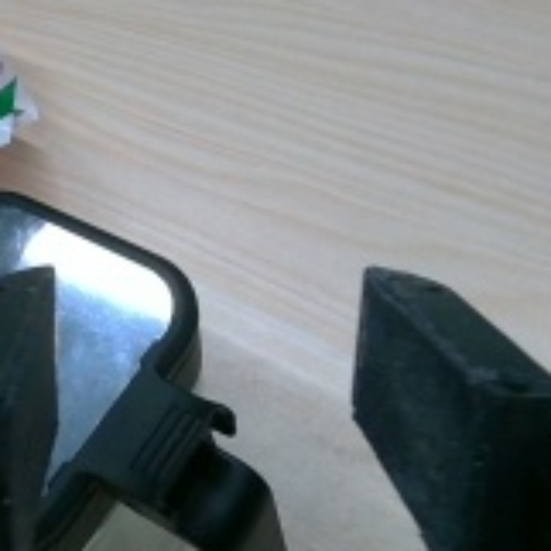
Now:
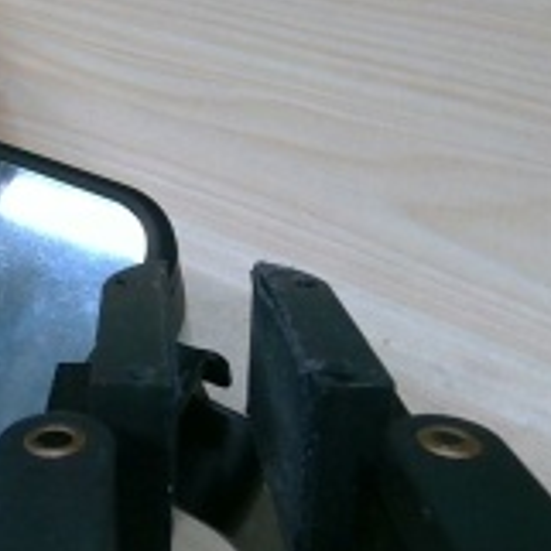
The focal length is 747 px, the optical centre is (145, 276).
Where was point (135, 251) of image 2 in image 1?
[162, 312]
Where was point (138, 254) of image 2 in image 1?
[165, 315]
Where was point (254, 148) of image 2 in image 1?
[274, 224]
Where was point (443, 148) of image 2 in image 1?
[445, 239]
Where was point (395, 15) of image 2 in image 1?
[411, 113]
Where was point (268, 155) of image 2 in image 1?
[286, 232]
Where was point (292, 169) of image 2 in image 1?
[306, 246]
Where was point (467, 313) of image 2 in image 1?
hidden
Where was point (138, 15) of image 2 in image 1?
[177, 93]
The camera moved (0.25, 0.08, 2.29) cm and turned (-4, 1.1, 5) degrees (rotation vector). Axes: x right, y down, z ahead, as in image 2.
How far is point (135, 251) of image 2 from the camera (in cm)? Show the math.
Match in image 1: (162, 312)
Lens distortion: small
With the camera's turn undone = (162, 312) rotated by (4, -1.1, -5) degrees = (148, 259)
Shift in x = 148 − 135 = 13 px
Pixels from centre = 148 − 145 = 3 px
Depth = (focal length × move right − pixels from centre × move ahead) ÷ shift = (747 × 0.25 − 3 × 2.29) ÷ 13 = (186.75 − 6.87) ÷ 13 = 179.88 ÷ 13 = 13.8 cm
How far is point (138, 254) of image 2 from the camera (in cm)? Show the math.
Match in image 1: (165, 315)
Lens distortion: small
With the camera's turn undone = (165, 315) rotated by (4, -1.1, -5) degrees = (152, 262)
Shift in x = 152 − 138 = 14 px
Pixels from centre = 152 − 145 = 7 px
Depth = (focal length × move right − pixels from centre × move ahead) ÷ shift = (747 × 0.25 − 7 × 2.29) ÷ 14 = (186.75 − 16.03) ÷ 14 = 170.72 ÷ 14 = 12.2 cm
